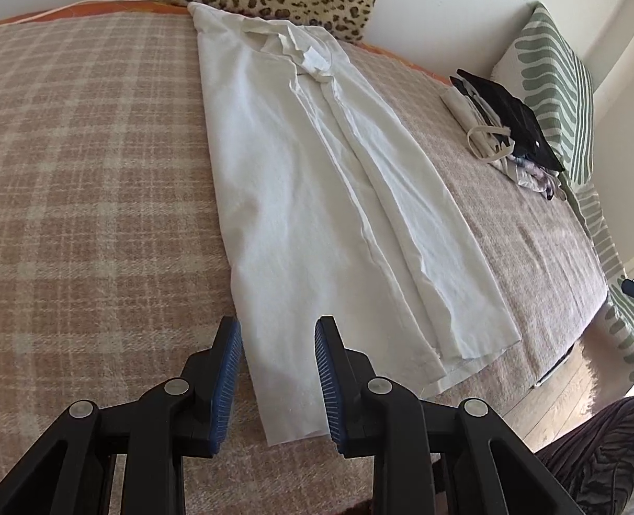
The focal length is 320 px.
Could you estimate how far the plaid blanket located at 23,189 is from the camera? I need it in millimeters. Digits only. -> 134
Find the distance between the surface at 92,236 and the camera. I need it in millimeters. Digits only. -> 144
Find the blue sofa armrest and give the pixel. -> not visible
